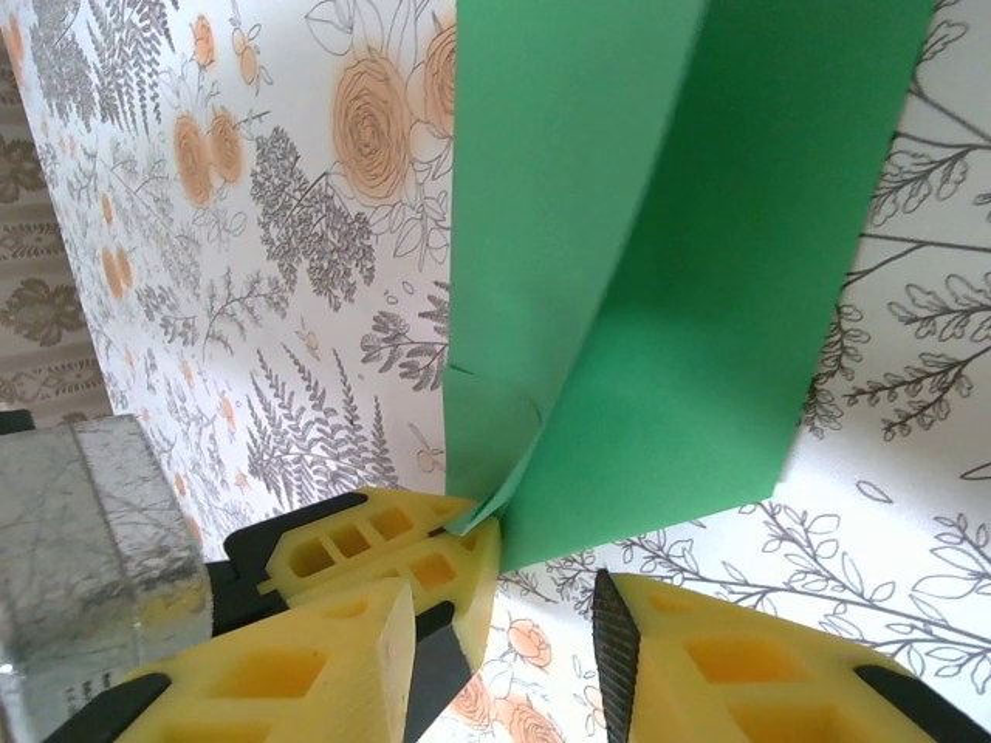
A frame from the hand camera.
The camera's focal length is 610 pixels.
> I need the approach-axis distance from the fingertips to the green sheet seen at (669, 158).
About 5 centimeters.
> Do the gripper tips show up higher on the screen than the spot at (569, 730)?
Yes.
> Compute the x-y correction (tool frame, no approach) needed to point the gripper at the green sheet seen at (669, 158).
Right by 3 centimeters / up by 6 centimeters.
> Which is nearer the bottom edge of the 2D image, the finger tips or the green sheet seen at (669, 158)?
The finger tips.
